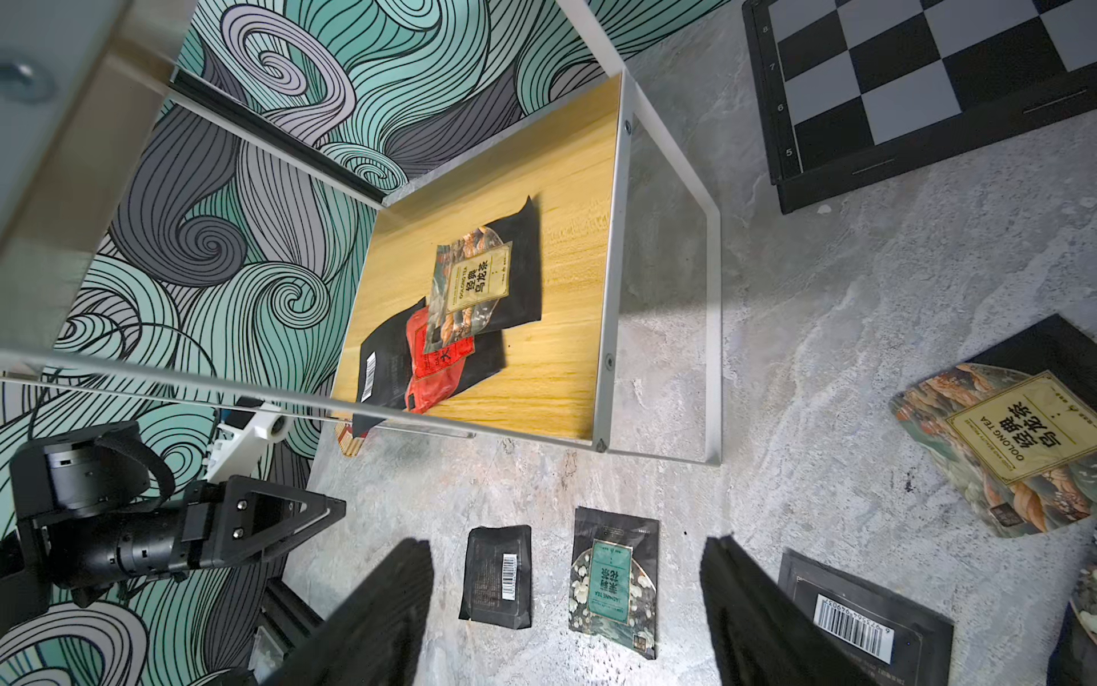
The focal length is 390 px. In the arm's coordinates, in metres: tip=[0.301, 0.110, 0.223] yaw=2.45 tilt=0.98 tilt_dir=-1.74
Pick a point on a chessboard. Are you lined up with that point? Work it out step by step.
Chessboard: at (889, 84)
Where the gripper would land, going straight down: (758, 512)
Error right in the image ≈ 0.121 m
Error up in the image ≈ 0.240 m
Image right, in the arm's axes = (cos(yaw), sin(yaw)) = (cos(2.45), sin(2.45)) = (-0.770, 0.638)
Image up, in the arm's axes = (-sin(yaw), cos(yaw)) = (-0.638, -0.770)
Move = error right * image right + error up * image up = 0.121 * (-0.770, 0.638) + 0.240 * (-0.638, -0.770) = (-0.246, -0.108) m
Goal = tip + move = (0.301, 0.110) + (-0.246, -0.108) = (0.055, 0.002) m
Distance to move = sqrt((-0.246)^2 + (-0.108)^2) = 0.269 m
Lined up (within 0.02 m)? 0.269 >= 0.02, so no
